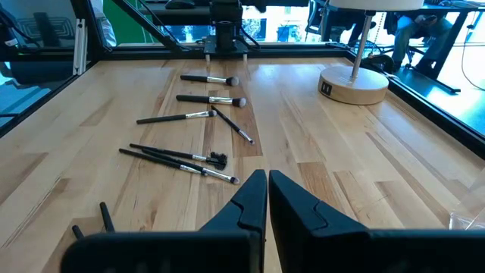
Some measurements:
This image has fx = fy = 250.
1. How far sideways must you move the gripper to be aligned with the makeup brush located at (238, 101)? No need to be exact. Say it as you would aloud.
left one inch
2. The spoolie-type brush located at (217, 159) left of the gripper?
yep
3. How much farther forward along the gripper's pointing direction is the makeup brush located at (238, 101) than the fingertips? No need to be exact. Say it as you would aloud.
fifteen inches
